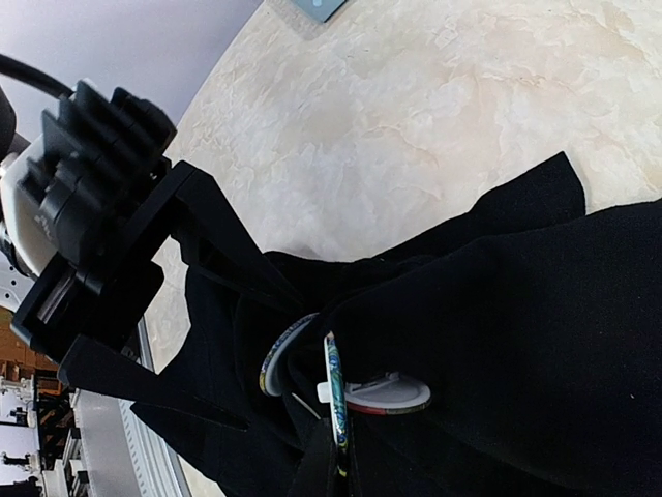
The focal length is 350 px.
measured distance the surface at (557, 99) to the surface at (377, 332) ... 148 millimeters
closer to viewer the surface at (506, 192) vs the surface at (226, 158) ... the surface at (506, 192)
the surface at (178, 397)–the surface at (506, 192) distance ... 165 millimeters
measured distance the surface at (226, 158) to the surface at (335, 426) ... 317 millimeters
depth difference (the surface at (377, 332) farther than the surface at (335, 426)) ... 56 millimeters
